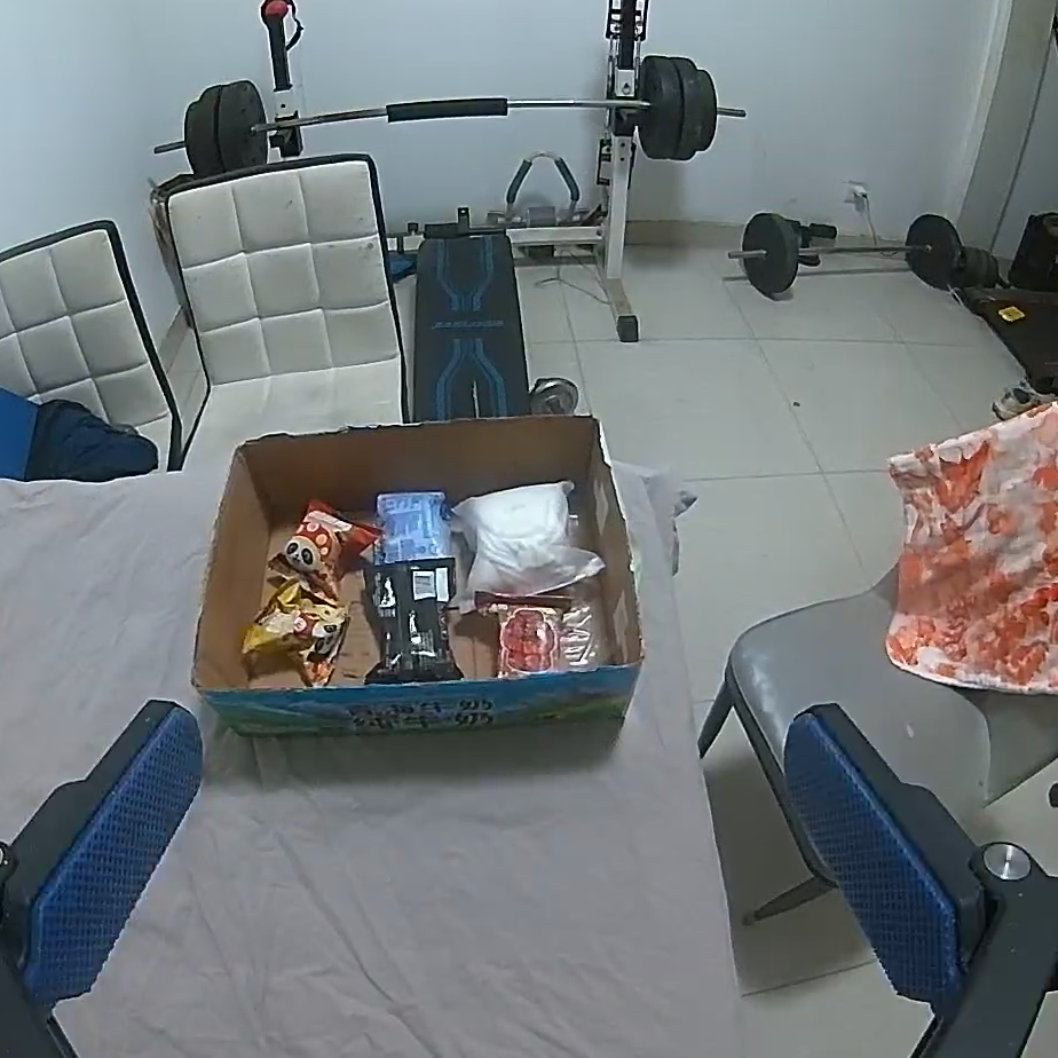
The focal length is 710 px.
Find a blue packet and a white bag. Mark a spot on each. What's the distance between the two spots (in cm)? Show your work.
Blue packet: pixel (411, 522), depth ~ 66.1 cm
White bag: pixel (526, 537), depth ~ 62.1 cm
Difference across the image ~ 10.6 cm
Depth difference = 66.1 - 62.1 = 4.0 cm
Straight-line distance = sqrt(difference across the image**2 + depth difference**2) = sqrt(10.6**2 + 4.0**2) = 11.3 cm
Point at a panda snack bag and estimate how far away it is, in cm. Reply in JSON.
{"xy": [322, 545], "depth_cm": 63.2}
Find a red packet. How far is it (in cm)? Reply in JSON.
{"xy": [543, 640], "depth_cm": 58.5}
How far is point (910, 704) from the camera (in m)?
0.861
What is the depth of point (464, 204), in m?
2.277
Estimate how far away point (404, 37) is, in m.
1.794
